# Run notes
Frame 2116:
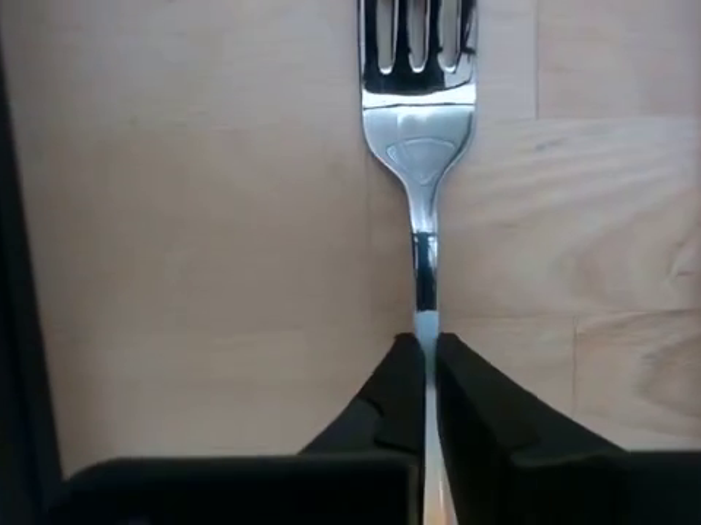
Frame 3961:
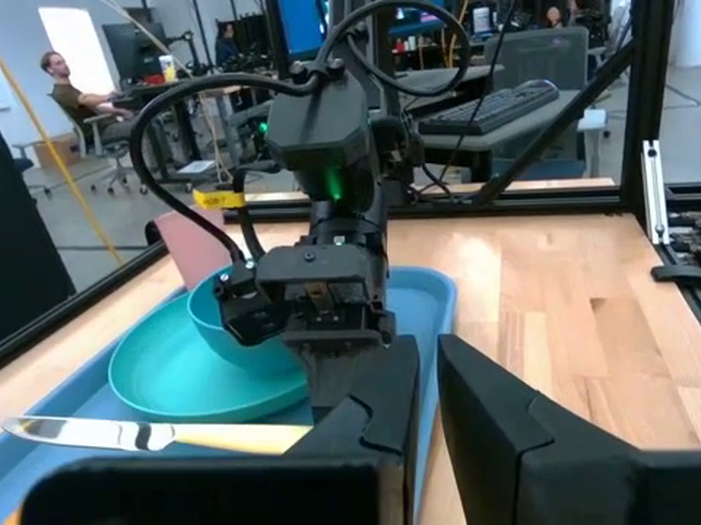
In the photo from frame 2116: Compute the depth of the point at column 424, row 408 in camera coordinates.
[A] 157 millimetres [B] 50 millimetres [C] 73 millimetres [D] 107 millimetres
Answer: [C] 73 millimetres
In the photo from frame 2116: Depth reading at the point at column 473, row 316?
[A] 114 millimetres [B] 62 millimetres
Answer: [A] 114 millimetres
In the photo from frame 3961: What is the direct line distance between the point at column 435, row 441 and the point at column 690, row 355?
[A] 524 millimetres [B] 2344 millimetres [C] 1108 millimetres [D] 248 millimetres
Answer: [D] 248 millimetres
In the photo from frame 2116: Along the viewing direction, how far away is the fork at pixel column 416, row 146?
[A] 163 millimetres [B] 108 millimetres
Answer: [B] 108 millimetres
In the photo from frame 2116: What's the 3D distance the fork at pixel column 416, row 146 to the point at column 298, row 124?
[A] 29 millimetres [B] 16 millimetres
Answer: [A] 29 millimetres
